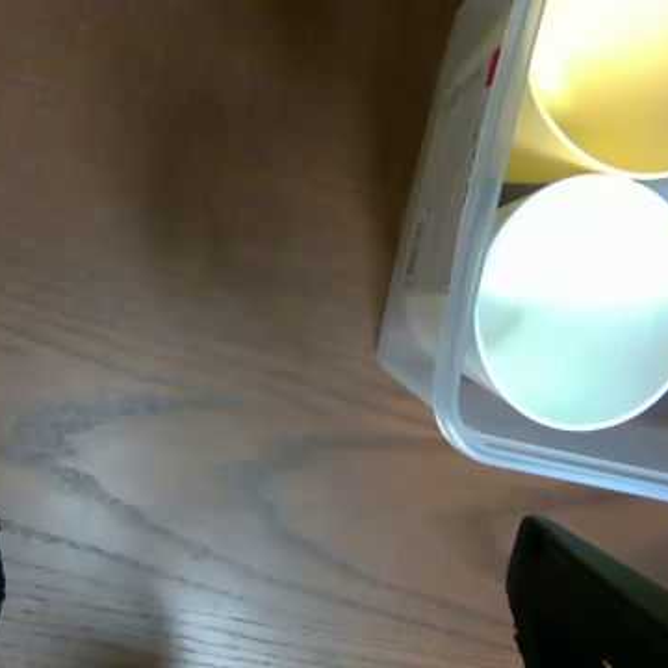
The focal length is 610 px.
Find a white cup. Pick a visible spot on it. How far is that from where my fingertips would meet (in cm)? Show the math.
Where the fingertips would meet: pixel (242, 555), depth ~ 9.5 cm
White cup: pixel (590, 286), depth ~ 18.8 cm
Ahead = object depth - fingertip depth = 18.8 - 9.5 = 9.3 cm
Right of the fingertips ~ 10.8 cm
Down from the fingertips ~ -5.1 cm
Distance = sqrt(ahead**2 + right**2 + down**2) = sqrt(9.3**2 + 10.8**2 + (-5.1)**2) = 15.1 cm
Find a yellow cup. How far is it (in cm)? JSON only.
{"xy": [648, 73], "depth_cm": 21.5}
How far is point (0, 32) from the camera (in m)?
0.24
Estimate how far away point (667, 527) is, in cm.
29.4
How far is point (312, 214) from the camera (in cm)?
25.9
